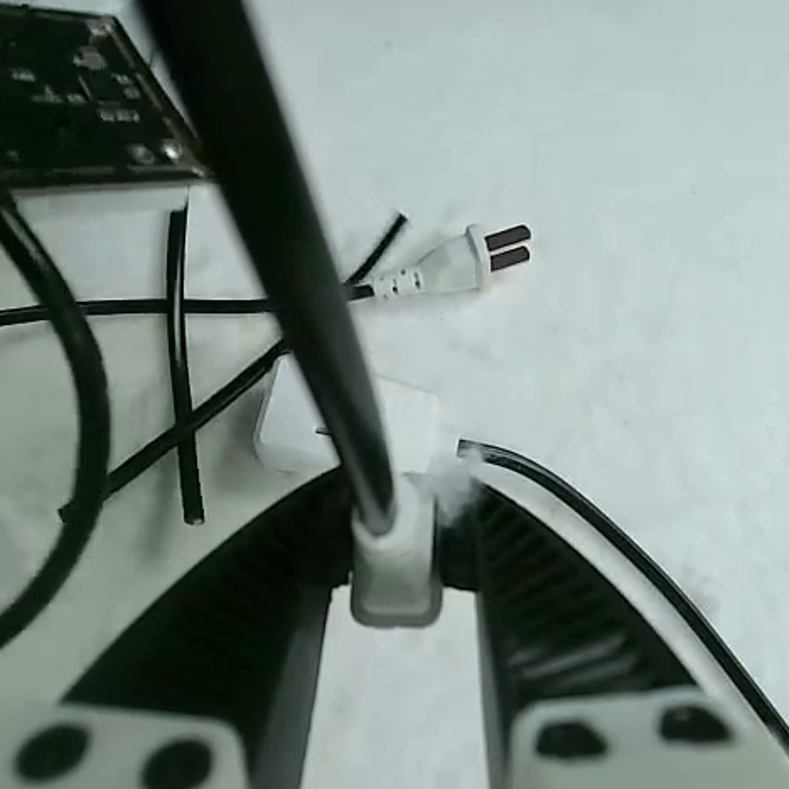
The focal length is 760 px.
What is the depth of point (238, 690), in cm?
8.4
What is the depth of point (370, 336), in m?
0.239
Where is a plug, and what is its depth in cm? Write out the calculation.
Location: (462, 265)
Edge pixels: (404, 296), (528, 229)
Span in pixels = √((528 - 404)² + (296 - 229)²) = 141 px
Actual span ≈ 4.5 cm
Depth = focal length × actual span / span in pixels = 760 × 4.5 / 141 = 24.3 cm
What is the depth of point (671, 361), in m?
0.247
